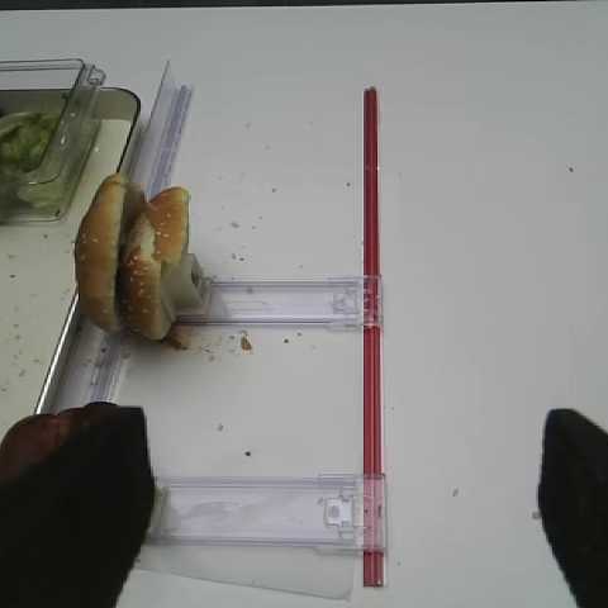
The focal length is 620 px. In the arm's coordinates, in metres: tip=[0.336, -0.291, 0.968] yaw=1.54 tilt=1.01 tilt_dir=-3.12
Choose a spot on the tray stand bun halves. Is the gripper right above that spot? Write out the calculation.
Tray stand bun halves: at (132, 260)
Going straight down, the gripper lands: below the image
Error right in the image ≈ -0.125 m
Error up in the image ≈ 0.163 m
Image right, in the arm's axes = (cos(yaw), sin(yaw)) = (cos(1.54), sin(1.54)) = (0.031, 1.000)
Image up, in the arm's axes = (-sin(yaw), cos(yaw)) = (-1.000, 0.031)
Move = error right × image right + error up × image up = -0.125 × (0.031, 1.000) + 0.163 × (-1.000, 0.031) = (-0.167, -0.120) m
New position = tip + move = (0.336, -0.291) + (-0.167, -0.120) = (0.169, -0.411) m
Length of the move = √((-0.167)² + (-0.120)²) = 0.206 m
Lined up (within 0.02 m)? 0.206 ≥ 0.02, so no
